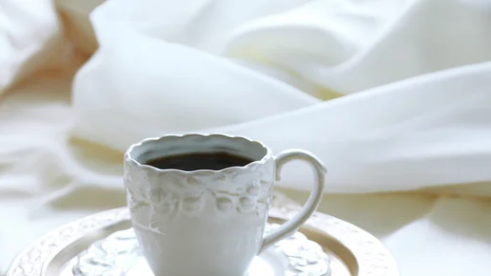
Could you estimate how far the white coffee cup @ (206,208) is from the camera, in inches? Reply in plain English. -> Looking through the camera, the white coffee cup @ (206,208) is about 23.9 in away.
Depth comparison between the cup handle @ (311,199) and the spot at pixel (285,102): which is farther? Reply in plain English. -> Out of the cup handle @ (311,199) and the spot at pixel (285,102), the one further from the camera is the spot at pixel (285,102).
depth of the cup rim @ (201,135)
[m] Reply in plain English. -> Relative to the camera, the cup rim @ (201,135) sits at a depth of 0.661 m.
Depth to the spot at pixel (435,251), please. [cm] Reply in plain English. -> From the viewpoint of this photo, the spot at pixel (435,251) is 69.6 cm away.
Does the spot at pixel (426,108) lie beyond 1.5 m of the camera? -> no
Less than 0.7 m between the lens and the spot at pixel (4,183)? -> no
